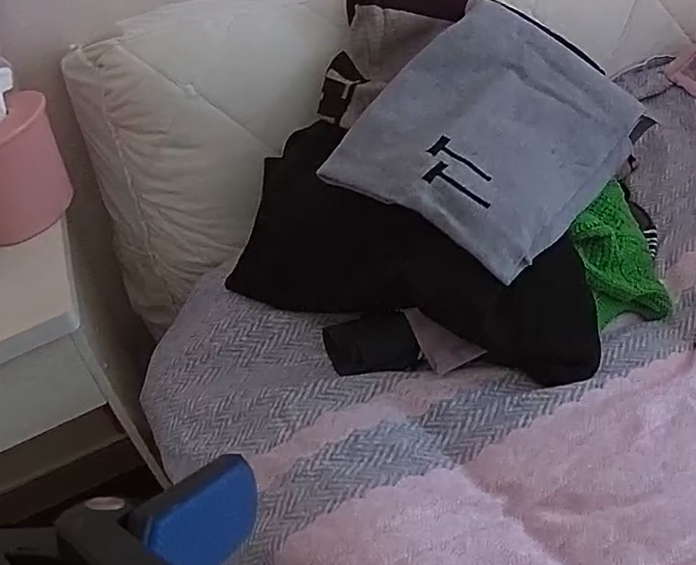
farther of point (240,13) and point (479,167) ... Point (240,13).
point (480,46) distance to camera ... 71.2 centimetres.
nearest pick (point (13,366), point (199,495)) ... Point (199,495).
range point (13,366) to point (480,46) ... 57.7 centimetres.
measured distance point (2,369) to point (479,167) ... 51.1 centimetres.
point (2,369) depth (from camera) ... 67.0 centimetres.
lens-to-point (212,88) distance ... 78.3 centimetres.
point (199,495) distance from point (240,13) ... 76.5 centimetres.
